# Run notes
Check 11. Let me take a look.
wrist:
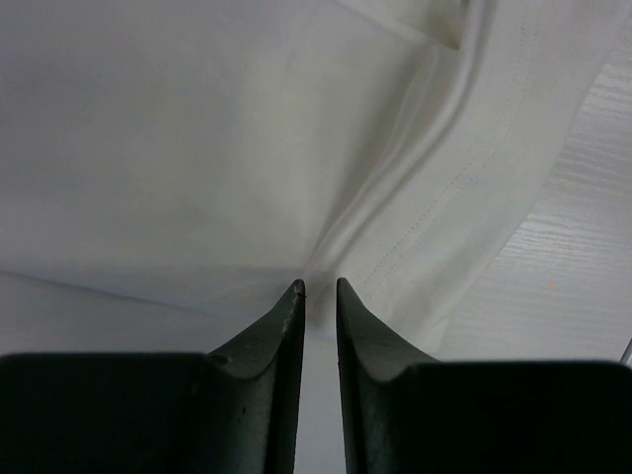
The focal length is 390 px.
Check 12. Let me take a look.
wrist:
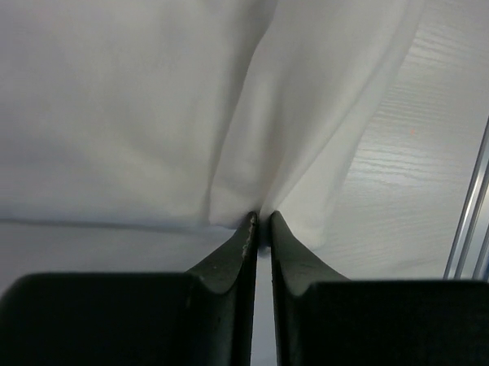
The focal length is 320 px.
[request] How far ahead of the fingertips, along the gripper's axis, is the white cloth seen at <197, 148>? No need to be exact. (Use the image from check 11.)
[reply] Approximately 1 inch.
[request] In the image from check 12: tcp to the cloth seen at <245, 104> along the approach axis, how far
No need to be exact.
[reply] I'd say 2 inches.
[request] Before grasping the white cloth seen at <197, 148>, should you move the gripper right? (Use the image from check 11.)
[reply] no
